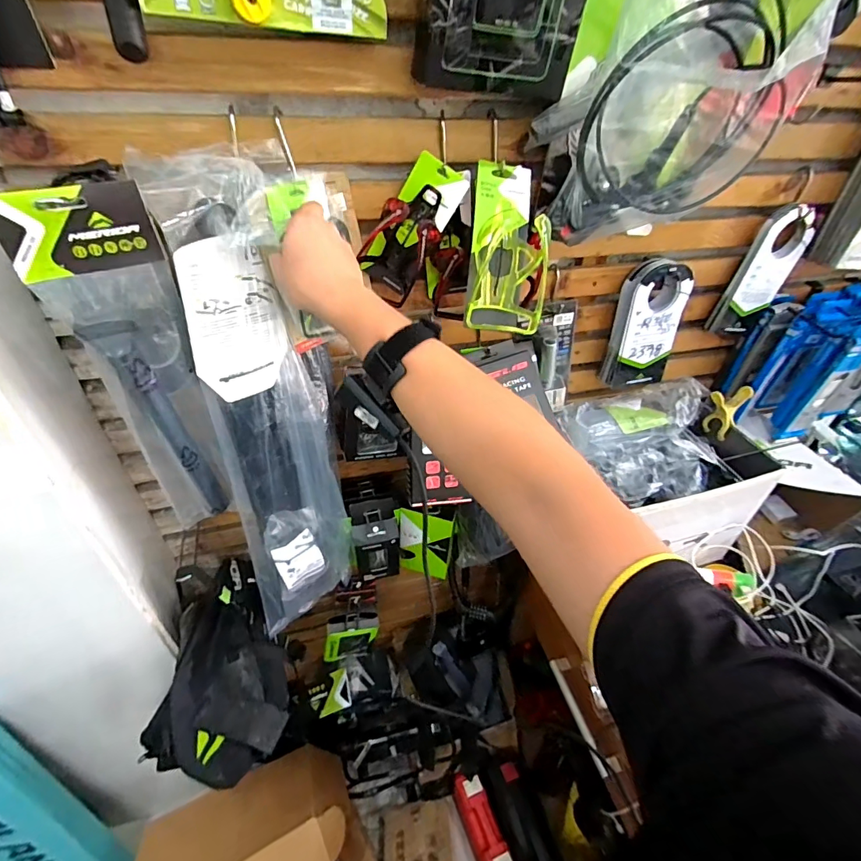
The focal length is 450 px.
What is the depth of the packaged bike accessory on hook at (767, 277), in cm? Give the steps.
Edge pixels: (806, 204), (722, 334)
Actual span ~ 25.9 cm
Span in pixels = sqrt((806 - 722)**2 + (334 - 204)**2) = 155 px
Distance = focal length * actual span / span in pixels = 450 * 25.9 / 155 = 75.2 cm
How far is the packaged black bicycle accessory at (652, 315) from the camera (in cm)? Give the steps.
Edge pixels: (665, 258), (619, 388)
Actual span ~ 22.7 cm
Span in pixels = sqrt((665 - 619)**2 + (388 - 258)**2) = 138 px
Distance = focal length * actual span / span in pixels = 450 * 22.7 / 138 = 74.0 cm
